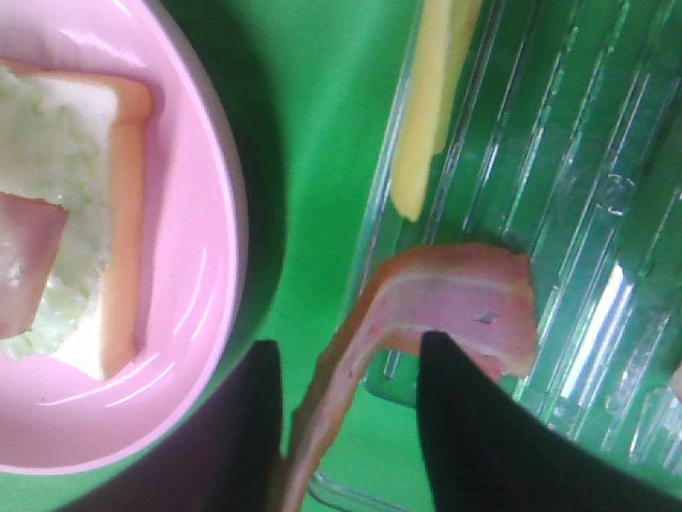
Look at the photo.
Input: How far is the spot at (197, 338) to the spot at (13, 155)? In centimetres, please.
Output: 8.3 centimetres
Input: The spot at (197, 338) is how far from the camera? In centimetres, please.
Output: 19.2 centimetres
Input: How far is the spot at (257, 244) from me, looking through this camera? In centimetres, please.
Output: 19.4 centimetres
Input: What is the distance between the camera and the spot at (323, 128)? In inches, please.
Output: 7.0 inches
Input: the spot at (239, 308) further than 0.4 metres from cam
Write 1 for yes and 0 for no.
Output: 0
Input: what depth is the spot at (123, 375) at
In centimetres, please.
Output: 21.3 centimetres
